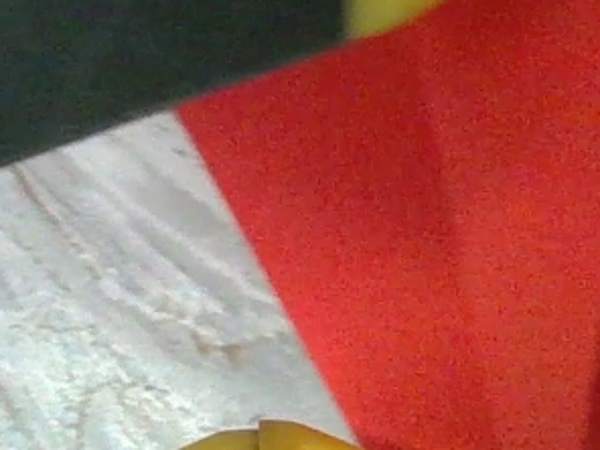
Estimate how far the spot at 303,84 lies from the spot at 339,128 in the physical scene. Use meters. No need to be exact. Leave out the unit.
0.01
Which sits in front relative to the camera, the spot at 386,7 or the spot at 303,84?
spot at 386,7
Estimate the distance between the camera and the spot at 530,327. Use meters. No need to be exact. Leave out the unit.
0.10
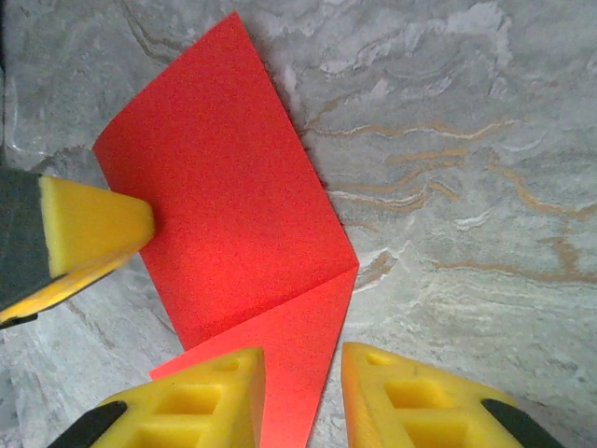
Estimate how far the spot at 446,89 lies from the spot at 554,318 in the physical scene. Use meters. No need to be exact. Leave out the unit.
0.06
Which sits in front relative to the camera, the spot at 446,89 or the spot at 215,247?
spot at 446,89
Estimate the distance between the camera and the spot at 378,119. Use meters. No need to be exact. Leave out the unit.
0.11
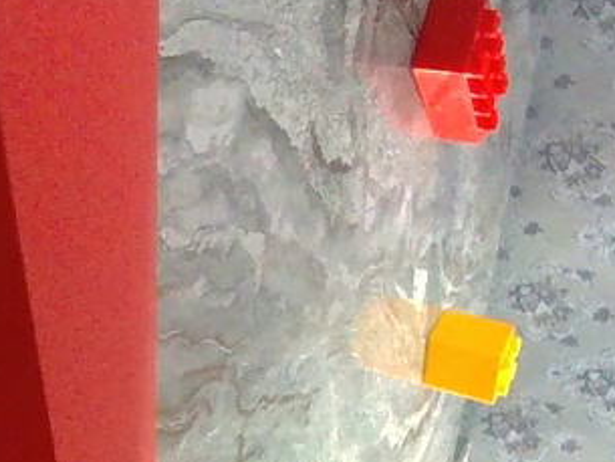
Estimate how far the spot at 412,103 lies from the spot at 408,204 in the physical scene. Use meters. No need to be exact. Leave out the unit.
0.04
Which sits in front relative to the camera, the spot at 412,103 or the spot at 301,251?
spot at 301,251
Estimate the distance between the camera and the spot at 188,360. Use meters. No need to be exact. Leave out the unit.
0.18
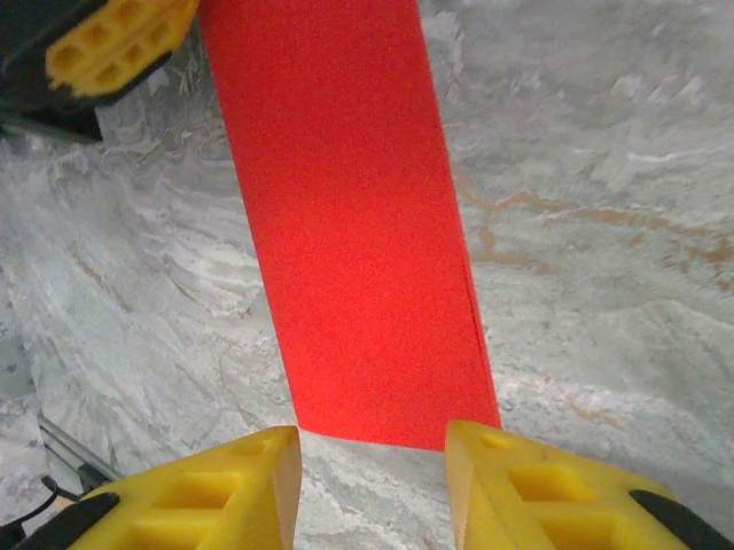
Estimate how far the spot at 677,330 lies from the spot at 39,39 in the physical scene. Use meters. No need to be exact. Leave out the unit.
0.19
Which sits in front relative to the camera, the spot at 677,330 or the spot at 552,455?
spot at 552,455
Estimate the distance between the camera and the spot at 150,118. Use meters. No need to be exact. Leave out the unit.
0.24
